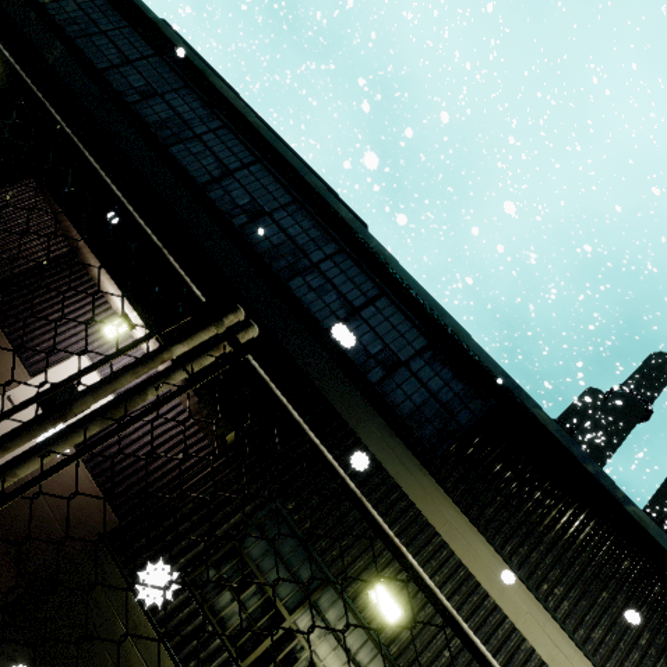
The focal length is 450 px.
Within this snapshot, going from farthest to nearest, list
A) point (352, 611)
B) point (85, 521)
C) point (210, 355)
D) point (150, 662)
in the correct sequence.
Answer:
point (85, 521) → point (352, 611) → point (150, 662) → point (210, 355)

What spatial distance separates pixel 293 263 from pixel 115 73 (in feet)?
20.1

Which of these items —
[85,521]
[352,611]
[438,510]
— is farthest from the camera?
[85,521]

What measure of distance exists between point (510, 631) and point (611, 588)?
5.69ft

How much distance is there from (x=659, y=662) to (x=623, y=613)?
673 millimetres

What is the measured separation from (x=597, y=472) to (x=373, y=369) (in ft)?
12.6

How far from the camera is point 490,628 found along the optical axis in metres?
5.79

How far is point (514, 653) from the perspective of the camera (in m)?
5.70

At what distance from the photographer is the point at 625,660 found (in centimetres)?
589

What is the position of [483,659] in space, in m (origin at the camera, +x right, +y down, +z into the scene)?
(0.39, 0.86, 1.16)

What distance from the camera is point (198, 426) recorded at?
8.09 meters

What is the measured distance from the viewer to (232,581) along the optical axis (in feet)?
18.6

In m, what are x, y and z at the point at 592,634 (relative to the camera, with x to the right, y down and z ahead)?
(3.50, 4.07, 5.98)

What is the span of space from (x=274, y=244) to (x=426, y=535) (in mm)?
5502

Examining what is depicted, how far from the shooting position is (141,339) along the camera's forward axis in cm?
143

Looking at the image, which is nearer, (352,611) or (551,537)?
(352,611)

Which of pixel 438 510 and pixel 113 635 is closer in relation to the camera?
pixel 113 635

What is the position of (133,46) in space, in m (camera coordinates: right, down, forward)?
(-4.57, -6.53, 10.29)

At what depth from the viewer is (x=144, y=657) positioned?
5025mm

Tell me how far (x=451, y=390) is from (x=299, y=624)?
4143 mm

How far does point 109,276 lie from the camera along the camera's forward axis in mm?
6707

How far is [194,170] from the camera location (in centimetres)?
884

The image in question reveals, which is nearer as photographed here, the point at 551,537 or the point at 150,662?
the point at 150,662
